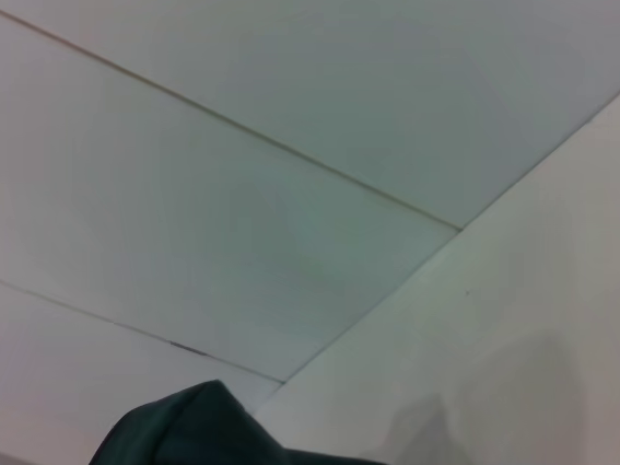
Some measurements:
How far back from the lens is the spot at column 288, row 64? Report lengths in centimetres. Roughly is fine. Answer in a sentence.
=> The distance from the camera to the spot at column 288, row 64 is 45 centimetres.
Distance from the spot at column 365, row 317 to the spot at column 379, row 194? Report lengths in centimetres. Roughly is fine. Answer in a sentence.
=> In the real scene, the spot at column 379, row 194 and the spot at column 365, row 317 are separated by 18 centimetres, point to point.
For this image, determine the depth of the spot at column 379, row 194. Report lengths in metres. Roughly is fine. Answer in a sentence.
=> The depth of the spot at column 379, row 194 is 0.53 metres.
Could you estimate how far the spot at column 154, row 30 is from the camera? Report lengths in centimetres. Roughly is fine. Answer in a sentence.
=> From where the picture was taken, the spot at column 154, row 30 is about 45 centimetres away.
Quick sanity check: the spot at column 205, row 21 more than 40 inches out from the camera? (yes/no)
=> no
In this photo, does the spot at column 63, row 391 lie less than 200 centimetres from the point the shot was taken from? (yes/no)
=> yes
